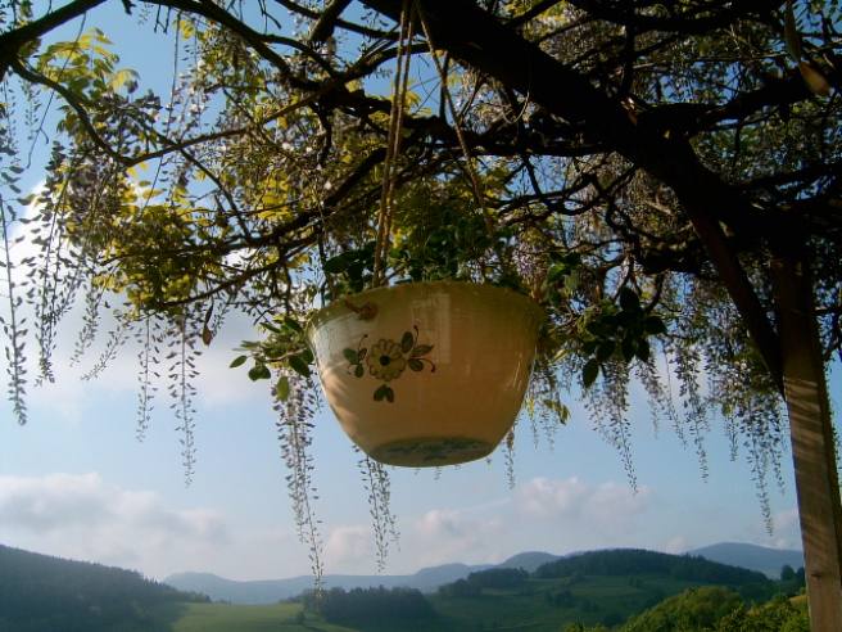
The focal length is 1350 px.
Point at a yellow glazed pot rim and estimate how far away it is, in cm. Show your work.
Location: (411, 288)
Endpoints: (311, 316), (532, 298)
Size in the image = √((532 − 311)² + (316 − 298)²) = 222 px
Physical size ≈ 26.0 cm
Depth = focal length × physical size / size in the image = 1350 × 26.0 / 222 = 158.1 cm
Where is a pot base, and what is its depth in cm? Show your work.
Location: (431, 451)
Endpoints: (371, 455), (493, 448)
Size in the image = √((493 − 371)² + (455 − 448)²) = 122 px
Physical size ≈ 14.4 cm
Depth = focal length × physical size / size in the image = 1350 × 14.4 / 122 = 159.3 cm
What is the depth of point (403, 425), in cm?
154.7
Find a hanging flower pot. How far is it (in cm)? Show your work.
Location: (428, 369)
Endpoints: (320, 377), (533, 356)
Size in the image = √((533 − 320)² + (377 − 356)²) = 214 px
Physical size ≈ 24.6 cm
Depth = focal length × physical size / size in the image = 1350 × 24.6 / 214 = 155.2 cm
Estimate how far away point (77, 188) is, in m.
2.396
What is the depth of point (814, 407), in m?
2.269
